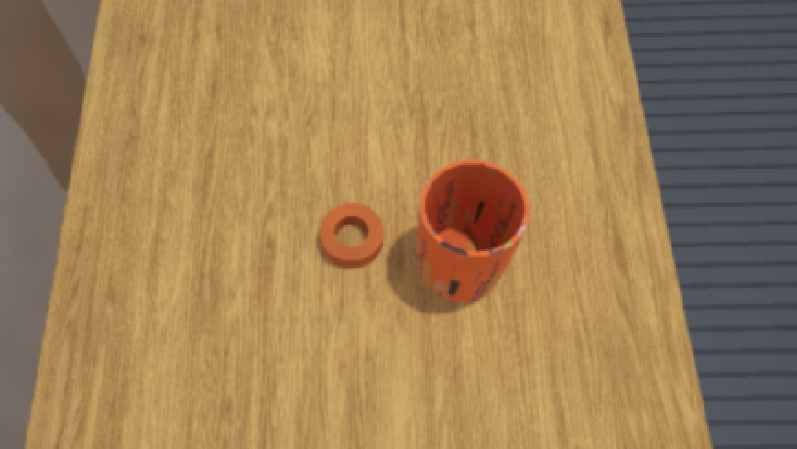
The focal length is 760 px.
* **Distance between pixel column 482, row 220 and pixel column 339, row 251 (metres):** 0.133 meters
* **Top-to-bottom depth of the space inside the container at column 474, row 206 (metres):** 0.110 meters
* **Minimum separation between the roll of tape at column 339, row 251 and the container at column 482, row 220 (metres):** 0.033 meters
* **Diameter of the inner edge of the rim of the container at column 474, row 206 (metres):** 0.079 meters
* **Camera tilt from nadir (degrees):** 27°
